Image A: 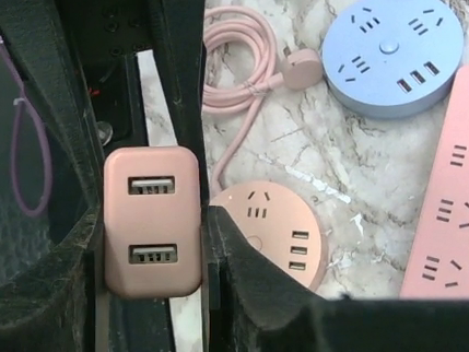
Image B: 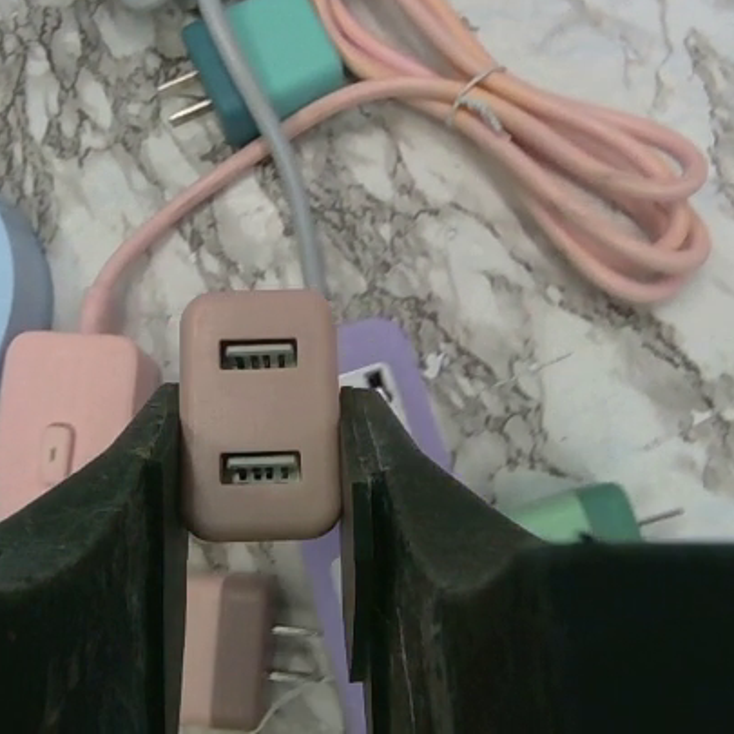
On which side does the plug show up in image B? left
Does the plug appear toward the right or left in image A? left
